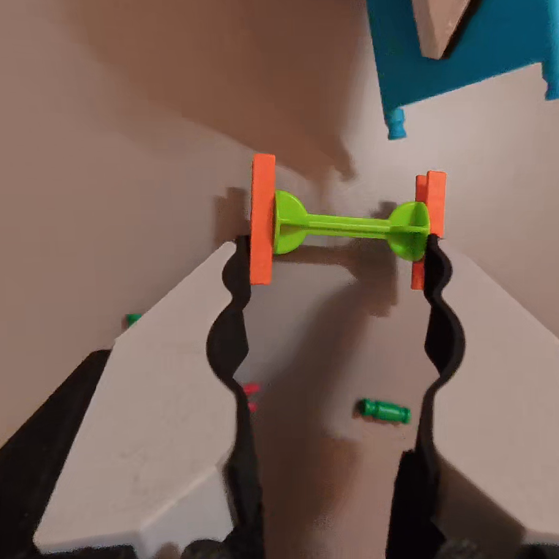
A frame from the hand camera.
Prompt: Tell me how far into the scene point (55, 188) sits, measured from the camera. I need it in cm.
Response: 15.8 cm

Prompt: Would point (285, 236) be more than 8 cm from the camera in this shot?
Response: yes

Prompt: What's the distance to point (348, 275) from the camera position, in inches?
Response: 6.6 in

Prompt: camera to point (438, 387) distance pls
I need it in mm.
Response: 81 mm

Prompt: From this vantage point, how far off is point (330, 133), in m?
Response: 0.170 m

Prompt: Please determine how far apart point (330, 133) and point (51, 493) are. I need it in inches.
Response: 5.4 in

